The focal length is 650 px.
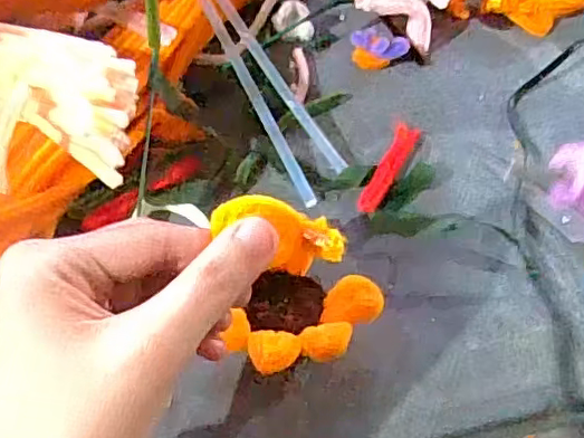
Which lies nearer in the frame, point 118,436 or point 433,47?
point 118,436

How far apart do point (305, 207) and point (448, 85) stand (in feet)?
0.463

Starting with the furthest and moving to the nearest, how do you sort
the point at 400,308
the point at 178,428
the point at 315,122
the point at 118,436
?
1. the point at 315,122
2. the point at 400,308
3. the point at 178,428
4. the point at 118,436

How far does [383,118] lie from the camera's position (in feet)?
1.362

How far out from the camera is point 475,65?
445mm

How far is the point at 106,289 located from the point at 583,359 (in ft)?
0.750

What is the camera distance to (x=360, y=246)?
1.148ft

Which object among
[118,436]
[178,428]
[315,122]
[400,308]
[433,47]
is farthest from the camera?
[433,47]

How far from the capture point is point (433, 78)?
0.437m

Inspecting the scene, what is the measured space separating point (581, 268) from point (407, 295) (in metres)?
0.096

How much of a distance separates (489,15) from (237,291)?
0.353 meters

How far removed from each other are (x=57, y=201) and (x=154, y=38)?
0.356 feet

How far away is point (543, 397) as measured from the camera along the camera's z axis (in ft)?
0.985

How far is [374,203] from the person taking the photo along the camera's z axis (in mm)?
364

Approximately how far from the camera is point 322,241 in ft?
0.769

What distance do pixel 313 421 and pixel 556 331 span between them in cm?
13.0

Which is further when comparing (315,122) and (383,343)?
(315,122)

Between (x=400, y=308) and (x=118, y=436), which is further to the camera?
(x=400, y=308)

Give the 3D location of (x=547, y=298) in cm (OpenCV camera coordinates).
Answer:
(13.2, 4.1, 33.0)

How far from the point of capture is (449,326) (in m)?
0.323

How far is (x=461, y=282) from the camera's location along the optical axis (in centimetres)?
33.8

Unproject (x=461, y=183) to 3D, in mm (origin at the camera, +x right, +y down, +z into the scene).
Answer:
(101, -21, 383)

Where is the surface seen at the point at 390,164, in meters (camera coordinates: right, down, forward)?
(0.058, -0.032, 0.381)
